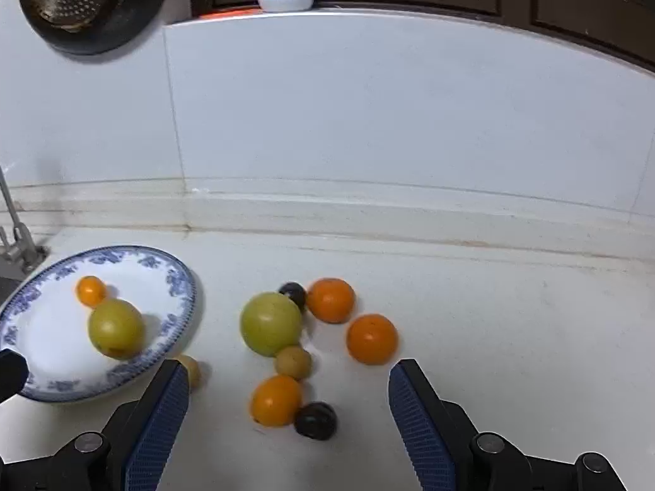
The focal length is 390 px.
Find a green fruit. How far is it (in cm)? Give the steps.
Pixel: (270, 317)
Edges: (243, 337), (298, 307)
Span in the image = √((298 − 243)² + (337 − 307)²) = 63 px
True span ≈ 4.8 cm
Depth = focal length × true span / span in the image = 390 × 4.8 / 63 = 29.7 cm
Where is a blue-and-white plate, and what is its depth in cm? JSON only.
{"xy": [43, 321], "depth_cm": 33.6}
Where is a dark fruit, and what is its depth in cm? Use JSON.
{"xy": [316, 420], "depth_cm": 23.1}
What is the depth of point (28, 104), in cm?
41.9
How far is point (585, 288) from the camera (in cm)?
34.7
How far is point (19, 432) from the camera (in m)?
0.230
